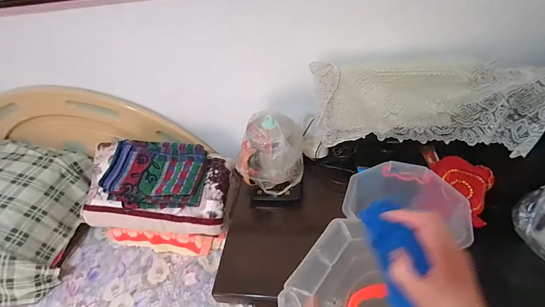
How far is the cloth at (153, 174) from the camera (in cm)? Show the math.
Opposite edges: (101, 177), (204, 183)
Physical size ~ 38.7 cm
Apparent size = sqrt((204 - 101)**2 + (183 - 177)**2) = 103 px
Focal length ~ 270 px
Distance from the camera = focal length * physical size / apparent size = 270 * 38.7 / 103 = 101.4 cm
